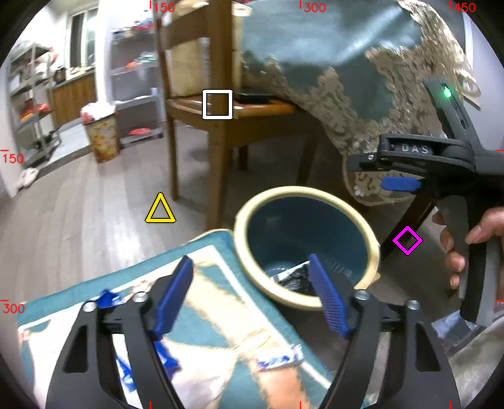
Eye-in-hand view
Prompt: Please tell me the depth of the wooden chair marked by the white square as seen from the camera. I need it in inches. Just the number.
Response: 12.3

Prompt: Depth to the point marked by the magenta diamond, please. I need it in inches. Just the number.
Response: 26.1

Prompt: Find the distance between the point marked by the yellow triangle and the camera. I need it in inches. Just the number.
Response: 27.9

